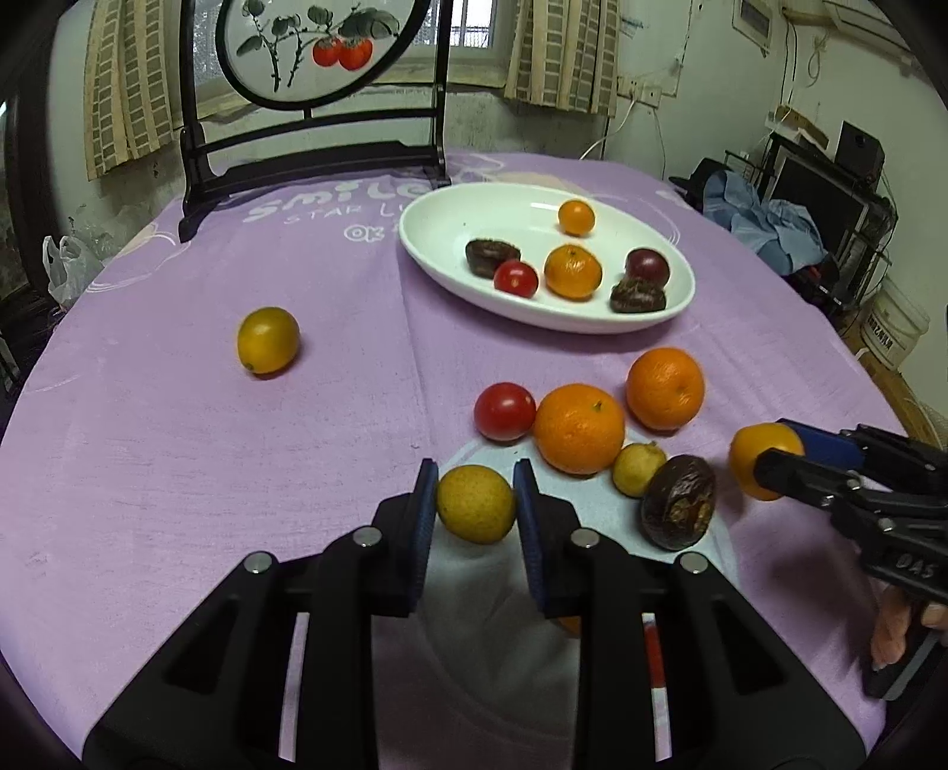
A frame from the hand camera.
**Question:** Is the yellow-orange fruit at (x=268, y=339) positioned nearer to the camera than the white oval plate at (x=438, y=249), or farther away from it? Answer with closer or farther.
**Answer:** closer

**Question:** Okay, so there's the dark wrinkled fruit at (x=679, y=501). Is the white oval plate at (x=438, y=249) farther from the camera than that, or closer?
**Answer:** farther

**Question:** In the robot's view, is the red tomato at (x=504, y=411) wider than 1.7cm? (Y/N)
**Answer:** Y.

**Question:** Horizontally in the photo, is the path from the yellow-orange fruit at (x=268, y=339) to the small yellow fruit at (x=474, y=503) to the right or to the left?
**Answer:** right

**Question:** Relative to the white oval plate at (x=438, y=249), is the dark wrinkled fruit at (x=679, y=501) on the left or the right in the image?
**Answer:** right

